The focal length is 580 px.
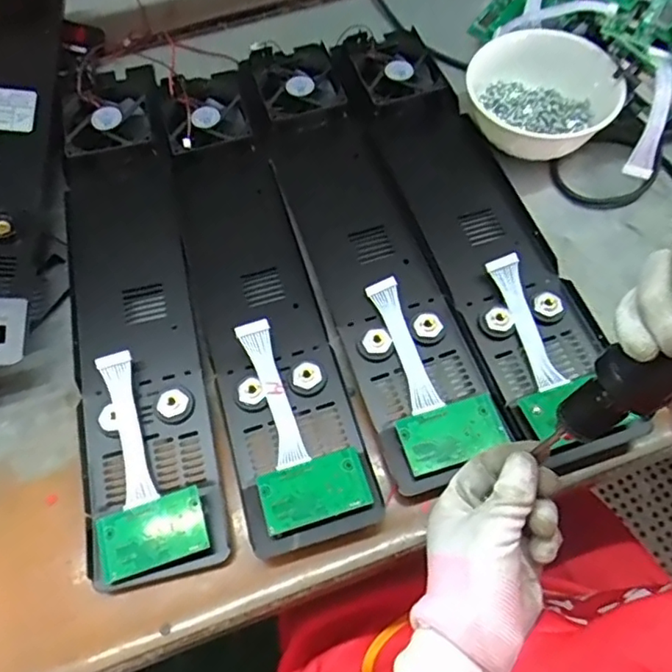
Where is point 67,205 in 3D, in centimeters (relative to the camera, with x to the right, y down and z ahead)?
(-24.4, -11.9, 53.0)

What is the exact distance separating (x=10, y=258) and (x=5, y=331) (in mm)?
68

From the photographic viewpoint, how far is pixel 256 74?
2.019 ft

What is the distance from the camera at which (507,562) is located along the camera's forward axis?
334mm

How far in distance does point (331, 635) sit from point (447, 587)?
24.8cm

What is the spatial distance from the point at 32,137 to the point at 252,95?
0.21 metres

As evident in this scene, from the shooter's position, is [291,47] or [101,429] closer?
[101,429]

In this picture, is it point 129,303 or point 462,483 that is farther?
point 129,303

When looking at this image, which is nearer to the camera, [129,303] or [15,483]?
[15,483]

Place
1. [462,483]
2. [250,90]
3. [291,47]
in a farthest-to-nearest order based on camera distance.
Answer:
[291,47]
[250,90]
[462,483]

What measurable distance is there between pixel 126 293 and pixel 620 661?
1.415 ft

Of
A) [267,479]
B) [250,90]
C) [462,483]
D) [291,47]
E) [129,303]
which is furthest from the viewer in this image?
[291,47]

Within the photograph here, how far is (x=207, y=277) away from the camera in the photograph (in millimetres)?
510

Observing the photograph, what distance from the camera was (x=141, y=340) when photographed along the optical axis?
0.49 metres

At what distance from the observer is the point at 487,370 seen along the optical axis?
0.46 m

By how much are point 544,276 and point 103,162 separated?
0.42m

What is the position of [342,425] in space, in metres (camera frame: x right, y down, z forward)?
(0.005, 0.067, 0.440)

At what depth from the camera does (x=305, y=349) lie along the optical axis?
0.48 metres

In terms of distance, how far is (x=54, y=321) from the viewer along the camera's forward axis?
515 millimetres

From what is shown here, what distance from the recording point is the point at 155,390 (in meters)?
0.47

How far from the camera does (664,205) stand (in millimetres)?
541

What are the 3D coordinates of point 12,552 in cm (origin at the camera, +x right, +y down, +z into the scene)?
(-23.7, 15.9, 42.8)

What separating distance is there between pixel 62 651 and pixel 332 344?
0.946 ft
